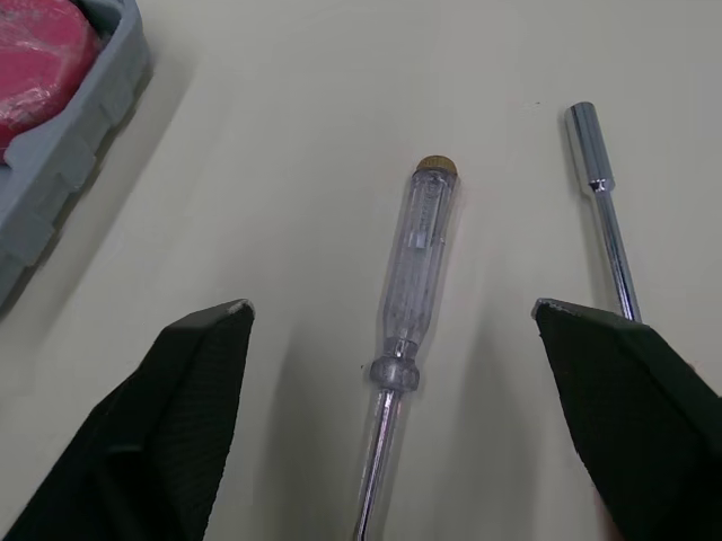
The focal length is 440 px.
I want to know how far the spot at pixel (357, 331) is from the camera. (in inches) 5 inches.
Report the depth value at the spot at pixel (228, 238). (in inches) 5 inches.
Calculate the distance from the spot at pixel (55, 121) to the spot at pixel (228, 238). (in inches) 2 inches.
